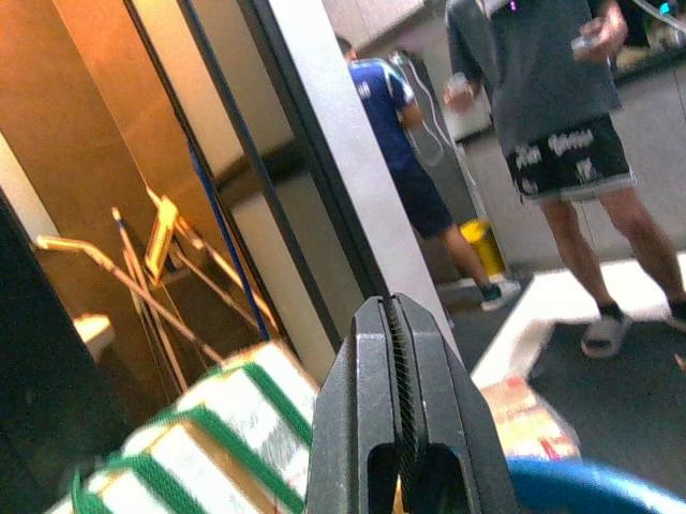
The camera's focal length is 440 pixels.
<question>How far off is the point at x=123, y=466 from whoever took this picture in m? No need to be exact. Number only.</question>
<answer>0.29</answer>
<question>how far the point at x=286, y=117 from the point at x=378, y=269
Answer in m. No need to be exact. Number only.</question>
<answer>0.43</answer>
<question>Which of the point at x=610, y=318 and the point at x=340, y=67 is the camera farther from?</question>
<answer>point at x=610, y=318</answer>
<question>What's the camera depth reading for the point at x=372, y=464 in m? No need to be exact. Number only.</question>
<answer>0.07</answer>
<question>Note to self: check how much farther the point at x=512, y=149 is from the camera than the point at x=378, y=269. Answer in m. No need to be exact. Number only.</question>
<answer>0.17</answer>
